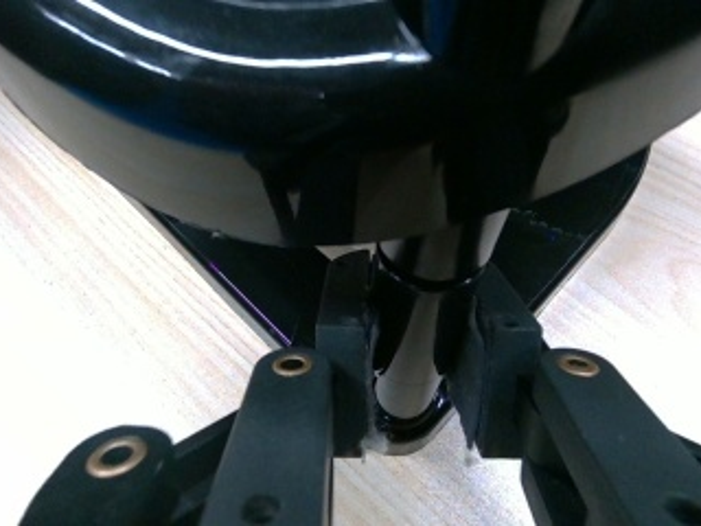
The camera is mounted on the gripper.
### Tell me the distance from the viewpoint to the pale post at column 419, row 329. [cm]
7.8 cm

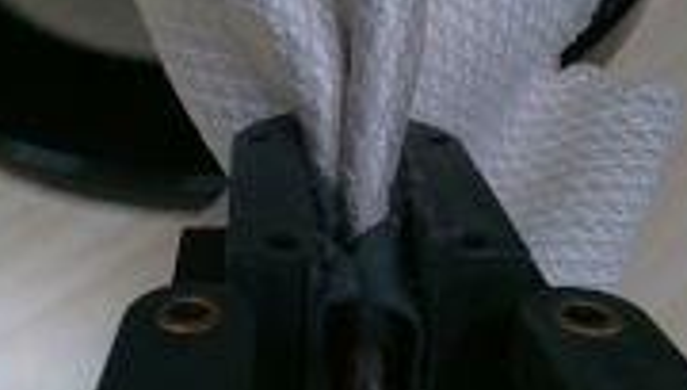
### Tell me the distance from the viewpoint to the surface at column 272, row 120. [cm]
10.9 cm

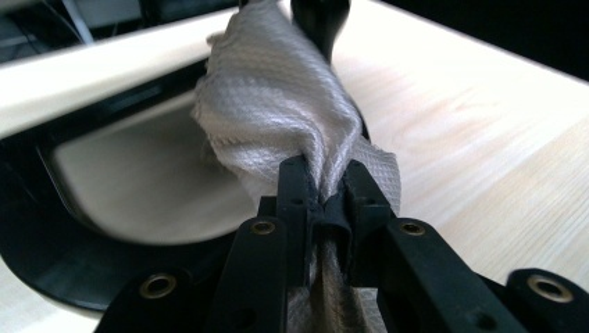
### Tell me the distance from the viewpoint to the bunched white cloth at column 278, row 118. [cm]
11.6 cm

